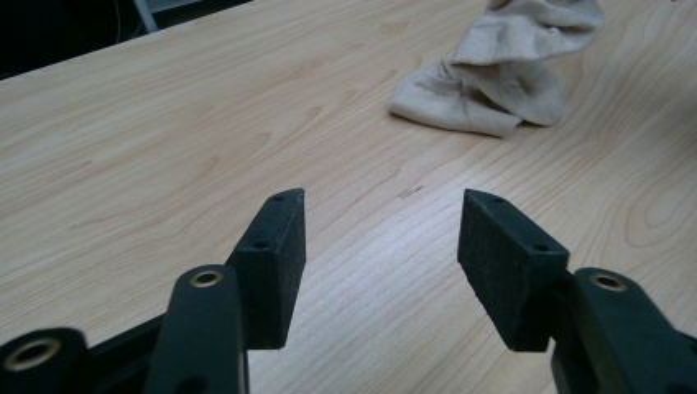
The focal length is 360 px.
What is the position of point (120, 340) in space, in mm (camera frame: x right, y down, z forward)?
(-40, 26, 63)

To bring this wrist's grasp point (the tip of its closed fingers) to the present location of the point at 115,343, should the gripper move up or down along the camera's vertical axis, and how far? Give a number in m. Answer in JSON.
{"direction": "down", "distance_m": 0.019}

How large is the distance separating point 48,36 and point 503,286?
1572 millimetres

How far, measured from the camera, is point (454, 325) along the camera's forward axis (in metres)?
0.17

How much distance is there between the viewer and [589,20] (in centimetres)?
22.8

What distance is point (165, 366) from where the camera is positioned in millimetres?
49

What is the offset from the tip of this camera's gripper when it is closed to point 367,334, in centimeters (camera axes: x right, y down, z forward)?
(-0.1, 6.0, 6.0)

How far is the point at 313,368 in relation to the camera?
0.535 feet

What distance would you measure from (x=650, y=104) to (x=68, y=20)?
154.5 centimetres

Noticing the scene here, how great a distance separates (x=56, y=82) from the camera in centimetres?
32.8

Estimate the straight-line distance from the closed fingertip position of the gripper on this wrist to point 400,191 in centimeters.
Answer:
12.1

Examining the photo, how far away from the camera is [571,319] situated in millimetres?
66

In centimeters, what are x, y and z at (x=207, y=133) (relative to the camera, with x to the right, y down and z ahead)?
(-10.8, -4.9, 27.5)

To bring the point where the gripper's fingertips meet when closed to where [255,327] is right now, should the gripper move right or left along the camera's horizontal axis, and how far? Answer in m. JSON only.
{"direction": "left", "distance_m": 0.031}

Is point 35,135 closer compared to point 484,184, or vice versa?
point 484,184

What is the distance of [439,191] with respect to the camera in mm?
229

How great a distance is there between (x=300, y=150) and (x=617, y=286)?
0.22 m

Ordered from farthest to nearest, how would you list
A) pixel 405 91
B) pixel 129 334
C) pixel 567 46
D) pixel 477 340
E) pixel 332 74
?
pixel 332 74
pixel 405 91
pixel 567 46
pixel 477 340
pixel 129 334

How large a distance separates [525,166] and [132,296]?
25.2cm

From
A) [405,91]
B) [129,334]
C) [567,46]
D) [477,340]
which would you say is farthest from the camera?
[405,91]

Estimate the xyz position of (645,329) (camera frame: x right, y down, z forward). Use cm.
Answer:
(4.6, 2.0, 5.4)

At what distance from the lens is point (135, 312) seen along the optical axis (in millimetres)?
183

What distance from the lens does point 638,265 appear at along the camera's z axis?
0.19 meters

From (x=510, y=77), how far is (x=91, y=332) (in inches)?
11.99

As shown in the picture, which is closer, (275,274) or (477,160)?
(275,274)

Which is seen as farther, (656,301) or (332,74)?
(332,74)

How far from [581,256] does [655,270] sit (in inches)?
1.42
